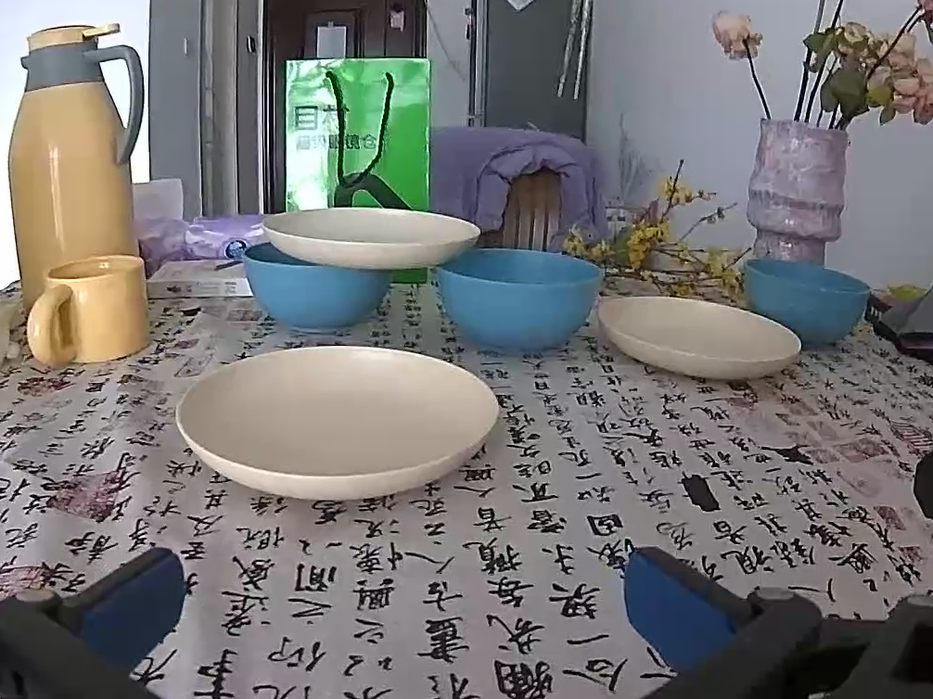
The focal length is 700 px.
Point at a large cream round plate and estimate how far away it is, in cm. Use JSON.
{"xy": [299, 421], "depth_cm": 46.1}
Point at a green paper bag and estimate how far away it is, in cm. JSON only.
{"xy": [355, 115], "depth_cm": 76.2}
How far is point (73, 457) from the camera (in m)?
0.40
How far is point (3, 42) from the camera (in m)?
2.50
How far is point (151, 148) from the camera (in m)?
2.79
